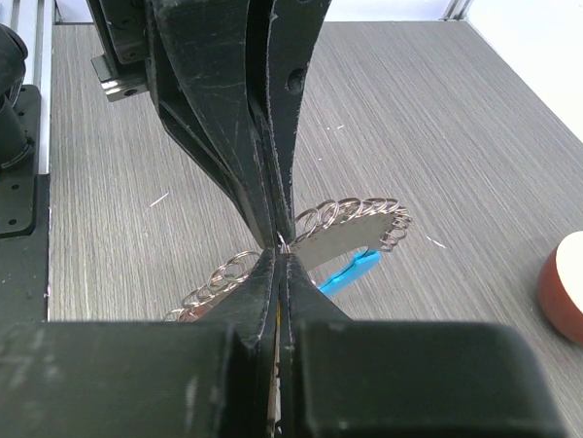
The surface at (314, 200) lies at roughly 0.412m from the camera.
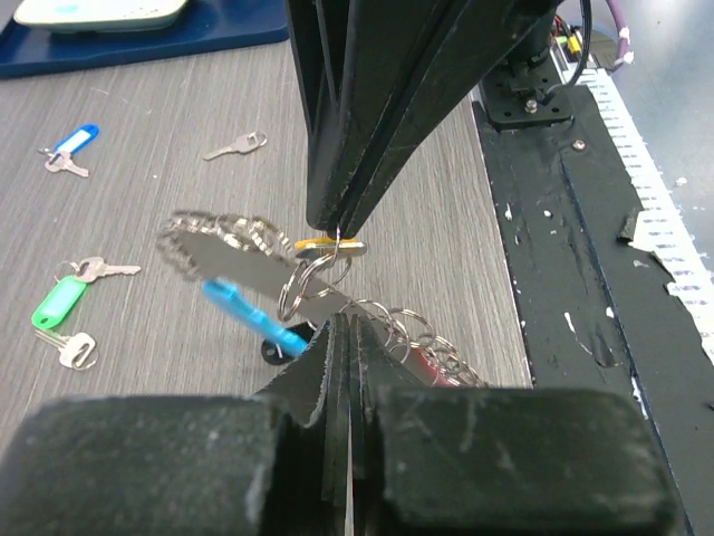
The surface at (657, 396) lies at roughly 0.251m from the camera.
